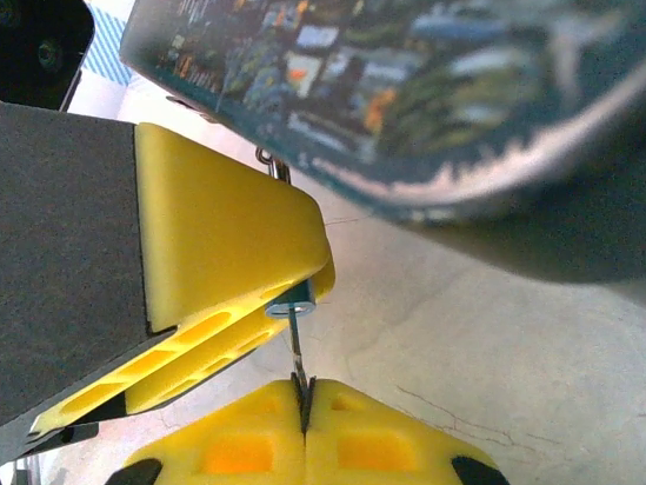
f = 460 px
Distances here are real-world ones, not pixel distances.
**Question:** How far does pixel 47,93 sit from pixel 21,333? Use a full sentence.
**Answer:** The real-world distance between pixel 21,333 and pixel 47,93 is approximately 9.7 centimetres.

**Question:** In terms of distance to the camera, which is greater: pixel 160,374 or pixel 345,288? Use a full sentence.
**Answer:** Of pixel 160,374 and pixel 345,288, the one sitting further away is pixel 345,288.

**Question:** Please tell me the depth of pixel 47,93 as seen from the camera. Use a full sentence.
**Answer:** The estimated depth of pixel 47,93 from the camera is 13.2 centimetres.

